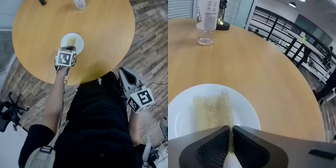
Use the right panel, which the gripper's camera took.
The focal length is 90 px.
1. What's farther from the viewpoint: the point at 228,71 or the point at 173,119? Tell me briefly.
I'd go with the point at 228,71.
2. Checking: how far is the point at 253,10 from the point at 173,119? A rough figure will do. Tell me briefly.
Estimated: 303 cm.
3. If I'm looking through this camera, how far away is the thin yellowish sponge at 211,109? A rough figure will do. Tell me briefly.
That's 12 cm.
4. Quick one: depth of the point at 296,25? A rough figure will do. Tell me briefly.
Depth: 244 cm.
